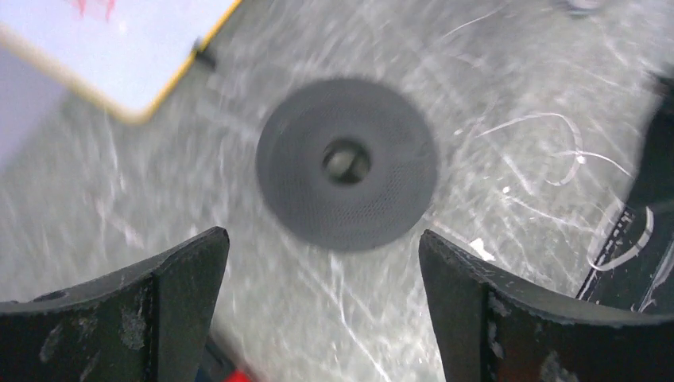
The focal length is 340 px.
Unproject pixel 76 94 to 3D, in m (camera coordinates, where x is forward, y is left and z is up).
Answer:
(0.470, 0.360, 0.137)

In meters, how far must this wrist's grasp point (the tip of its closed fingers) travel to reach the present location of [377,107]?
0.27

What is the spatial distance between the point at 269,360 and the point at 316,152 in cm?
25.1

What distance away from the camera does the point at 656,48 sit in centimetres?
46.1

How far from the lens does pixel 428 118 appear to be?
0.45m

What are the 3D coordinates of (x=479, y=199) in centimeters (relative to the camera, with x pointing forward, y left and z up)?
(43.2, -18.1, -0.8)

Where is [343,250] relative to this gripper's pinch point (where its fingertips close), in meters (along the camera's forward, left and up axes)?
(0.209, -0.014, -0.042)

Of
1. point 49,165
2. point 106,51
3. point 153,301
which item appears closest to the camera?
point 153,301

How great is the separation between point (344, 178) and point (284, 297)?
164 mm

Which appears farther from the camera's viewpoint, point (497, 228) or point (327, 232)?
point (497, 228)

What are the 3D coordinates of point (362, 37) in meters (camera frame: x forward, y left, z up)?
(0.475, -0.037, 0.217)

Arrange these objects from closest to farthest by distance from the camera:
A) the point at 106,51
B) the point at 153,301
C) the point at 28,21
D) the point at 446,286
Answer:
1. the point at 153,301
2. the point at 446,286
3. the point at 28,21
4. the point at 106,51

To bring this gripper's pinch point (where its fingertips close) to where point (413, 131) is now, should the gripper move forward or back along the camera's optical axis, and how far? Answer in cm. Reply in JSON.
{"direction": "forward", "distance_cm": 23.1}

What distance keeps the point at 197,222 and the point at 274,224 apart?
3.90 inches

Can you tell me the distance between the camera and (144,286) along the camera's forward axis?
85 millimetres

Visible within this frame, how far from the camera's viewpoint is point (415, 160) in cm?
37.4

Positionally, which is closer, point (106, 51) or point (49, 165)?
point (106, 51)

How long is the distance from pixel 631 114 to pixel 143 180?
64.6cm

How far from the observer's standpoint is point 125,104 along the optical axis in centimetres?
41.9

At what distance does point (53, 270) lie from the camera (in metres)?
0.43

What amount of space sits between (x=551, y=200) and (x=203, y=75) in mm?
487

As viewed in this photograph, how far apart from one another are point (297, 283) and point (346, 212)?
120 mm

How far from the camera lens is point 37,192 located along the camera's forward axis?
0.45 metres

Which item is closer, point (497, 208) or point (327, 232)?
point (327, 232)

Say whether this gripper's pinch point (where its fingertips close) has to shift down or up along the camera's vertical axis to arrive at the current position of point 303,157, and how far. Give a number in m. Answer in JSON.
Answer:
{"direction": "up", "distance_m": 0.056}

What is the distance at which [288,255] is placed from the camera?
426mm

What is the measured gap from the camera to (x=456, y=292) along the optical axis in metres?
0.10
